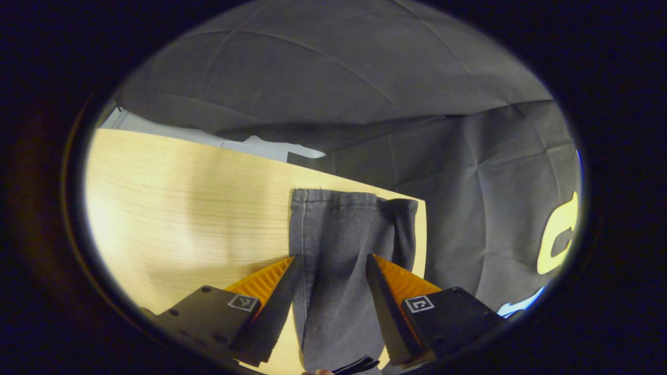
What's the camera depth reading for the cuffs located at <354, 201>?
Seen from the camera, the cuffs located at <354, 201> lies at a depth of 14.9 cm.
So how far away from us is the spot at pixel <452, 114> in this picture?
Along the camera's viewing axis, the spot at pixel <452, 114> is 60.0 cm out.
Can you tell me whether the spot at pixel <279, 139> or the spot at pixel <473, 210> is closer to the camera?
The spot at pixel <279, 139> and the spot at pixel <473, 210> differ in depth, and the closer of them is the spot at pixel <473, 210>.
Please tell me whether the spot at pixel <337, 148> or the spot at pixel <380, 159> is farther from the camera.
Between the spot at pixel <337, 148> and the spot at pixel <380, 159>, the more distant from the lens is the spot at pixel <337, 148>.
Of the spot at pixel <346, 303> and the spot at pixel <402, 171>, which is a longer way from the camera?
Out of the spot at pixel <346, 303> and the spot at pixel <402, 171>, the one further from the camera is the spot at pixel <402, 171>.
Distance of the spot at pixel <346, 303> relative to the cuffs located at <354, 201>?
distance from the cuffs located at <354, 201> to the spot at pixel <346, 303> is roughly 12.9 cm
